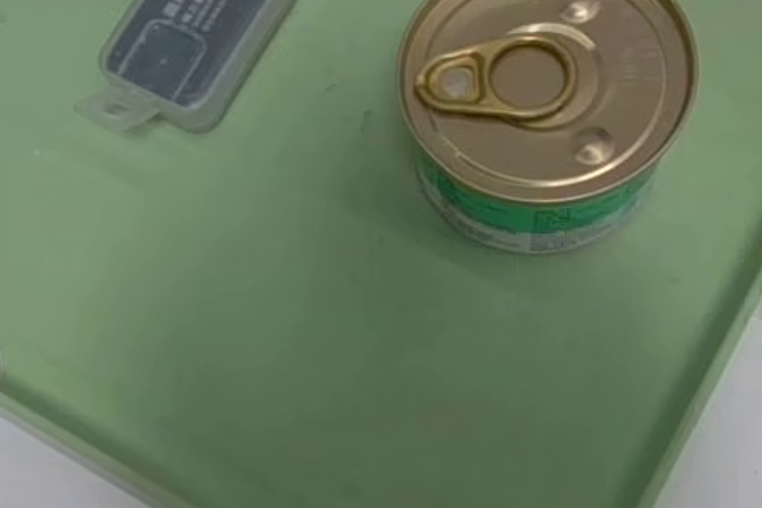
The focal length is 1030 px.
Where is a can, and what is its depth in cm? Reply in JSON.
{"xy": [545, 48], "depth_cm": 23.6}
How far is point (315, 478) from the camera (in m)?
0.254
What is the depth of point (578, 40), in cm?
23.5
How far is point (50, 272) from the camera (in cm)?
28.0
